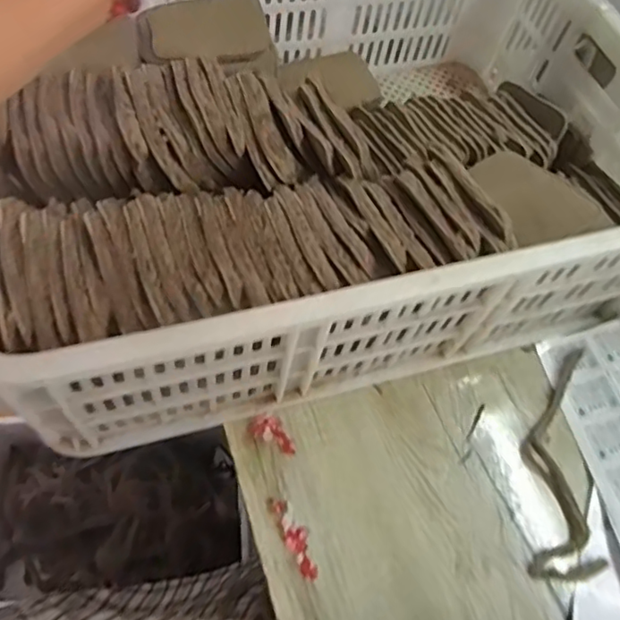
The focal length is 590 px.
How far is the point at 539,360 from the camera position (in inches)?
23.77

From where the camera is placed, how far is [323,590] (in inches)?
19.21

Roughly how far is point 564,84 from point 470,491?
45.6 centimetres

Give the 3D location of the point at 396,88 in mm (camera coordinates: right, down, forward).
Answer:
(118, -304, 776)

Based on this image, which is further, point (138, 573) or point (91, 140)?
point (138, 573)

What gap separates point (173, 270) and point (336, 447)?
0.241 meters

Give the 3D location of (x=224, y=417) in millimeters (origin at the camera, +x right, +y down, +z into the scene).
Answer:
(-76, 92, 527)

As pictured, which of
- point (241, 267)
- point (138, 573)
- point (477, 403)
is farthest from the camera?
point (138, 573)

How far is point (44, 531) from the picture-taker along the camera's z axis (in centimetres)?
84.9

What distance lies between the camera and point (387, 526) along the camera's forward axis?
51.6 cm

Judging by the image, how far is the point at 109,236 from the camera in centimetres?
39.9

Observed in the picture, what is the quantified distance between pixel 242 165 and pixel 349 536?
0.321 meters

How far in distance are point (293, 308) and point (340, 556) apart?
24.0cm

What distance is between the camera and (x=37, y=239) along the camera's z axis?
390mm

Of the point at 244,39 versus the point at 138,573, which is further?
the point at 138,573

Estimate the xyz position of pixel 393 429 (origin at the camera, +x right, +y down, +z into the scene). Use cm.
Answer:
(7.6, 10.8, 56.0)

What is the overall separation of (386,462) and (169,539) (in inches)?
15.11

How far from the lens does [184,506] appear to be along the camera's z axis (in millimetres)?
840

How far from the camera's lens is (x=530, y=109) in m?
0.628

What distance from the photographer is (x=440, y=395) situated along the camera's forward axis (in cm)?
57.6

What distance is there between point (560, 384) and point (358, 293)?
1.022 ft

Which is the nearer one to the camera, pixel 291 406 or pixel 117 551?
pixel 291 406

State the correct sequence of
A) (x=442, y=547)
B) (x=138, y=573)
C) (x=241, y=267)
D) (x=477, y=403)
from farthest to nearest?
(x=138, y=573)
(x=477, y=403)
(x=442, y=547)
(x=241, y=267)
